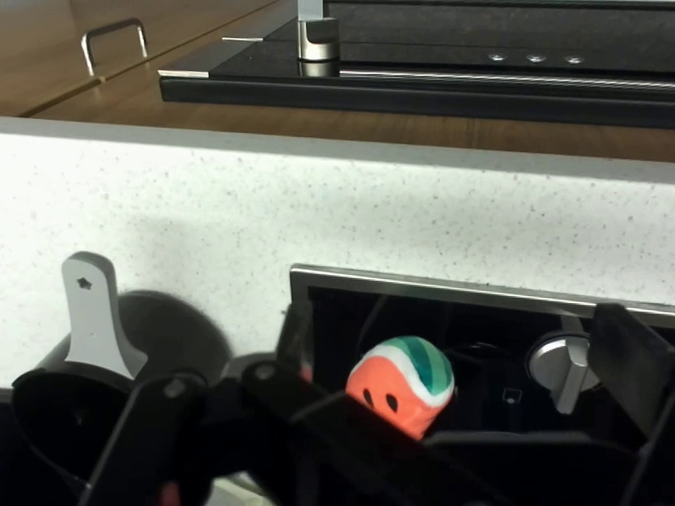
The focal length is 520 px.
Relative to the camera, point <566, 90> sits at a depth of 370 millimetres.
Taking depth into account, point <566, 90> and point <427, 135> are 113 millimetres apart.
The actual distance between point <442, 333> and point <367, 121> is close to 170 millimetres.
